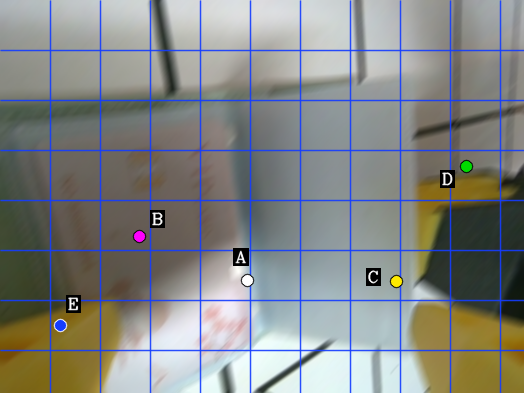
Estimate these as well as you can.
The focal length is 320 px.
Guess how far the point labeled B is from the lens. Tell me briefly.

That's 4 in.

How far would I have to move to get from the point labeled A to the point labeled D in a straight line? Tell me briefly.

I'd say 8 in.

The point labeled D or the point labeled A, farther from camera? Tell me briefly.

The point labeled D is further.

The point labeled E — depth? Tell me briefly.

It's roughly 3 in from the lens.

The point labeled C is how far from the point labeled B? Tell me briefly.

Just about 3 in.

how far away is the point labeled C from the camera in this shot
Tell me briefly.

4 in.

